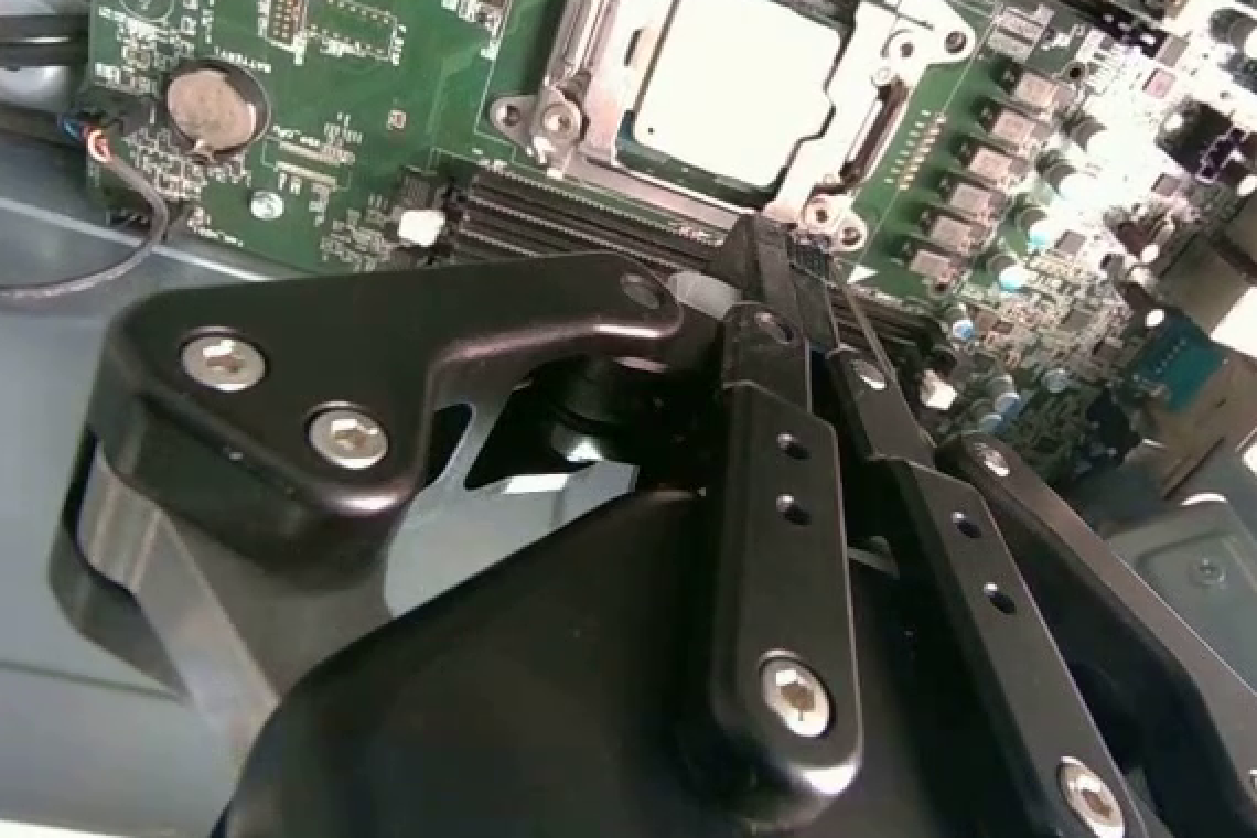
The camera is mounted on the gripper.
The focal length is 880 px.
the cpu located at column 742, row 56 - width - 4 centimetres
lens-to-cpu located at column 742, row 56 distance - 20 centimetres
